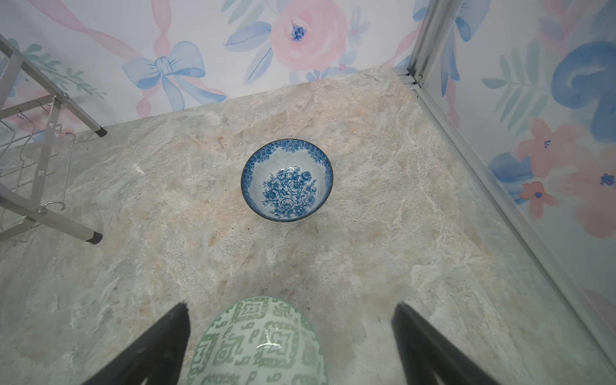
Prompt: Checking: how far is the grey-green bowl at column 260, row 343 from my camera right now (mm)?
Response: 234mm

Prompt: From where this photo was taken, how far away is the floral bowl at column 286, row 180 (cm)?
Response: 32.4cm

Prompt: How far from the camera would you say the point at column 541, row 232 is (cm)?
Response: 28.6cm

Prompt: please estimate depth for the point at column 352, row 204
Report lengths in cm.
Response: 30.8cm

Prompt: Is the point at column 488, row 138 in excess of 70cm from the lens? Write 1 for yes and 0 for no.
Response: 0

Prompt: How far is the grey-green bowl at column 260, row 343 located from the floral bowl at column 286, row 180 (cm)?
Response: 19.5cm

